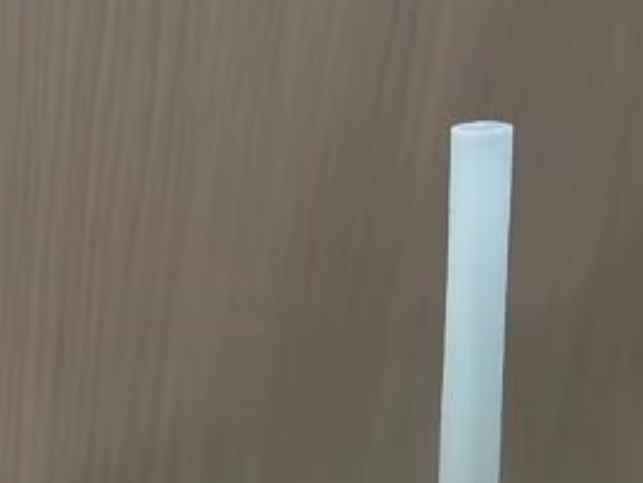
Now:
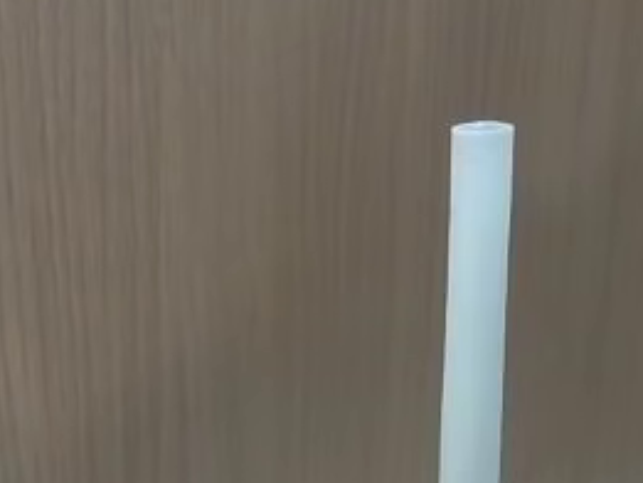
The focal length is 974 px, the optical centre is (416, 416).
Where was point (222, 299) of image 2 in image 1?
[222, 374]
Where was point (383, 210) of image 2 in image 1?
[377, 306]
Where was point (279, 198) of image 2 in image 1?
[285, 287]
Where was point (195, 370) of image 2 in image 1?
[189, 437]
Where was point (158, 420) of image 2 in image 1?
[149, 480]
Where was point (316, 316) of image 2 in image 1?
[305, 397]
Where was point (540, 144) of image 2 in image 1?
[526, 258]
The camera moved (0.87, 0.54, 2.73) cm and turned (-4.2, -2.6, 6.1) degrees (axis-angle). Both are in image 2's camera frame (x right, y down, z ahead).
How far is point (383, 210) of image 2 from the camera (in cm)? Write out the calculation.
Match in image 1: (377, 306)
Lens distortion: small
With the camera's turn undone = (377, 306) rotated by (4.2, 2.6, -6.1) degrees = (406, 236)
Shift in y = 236 − 210 = 26 px
Pixels from centre = 236 − 416 = -180 px
Depth = (focal length × move down − pixels from centre × move ahead) / shift = (974 × 0.54 − (-180) × 2.73) / 26 = (525.96 − (-491.4)) / 26 = 1017.36 / 26 = 39.1 cm
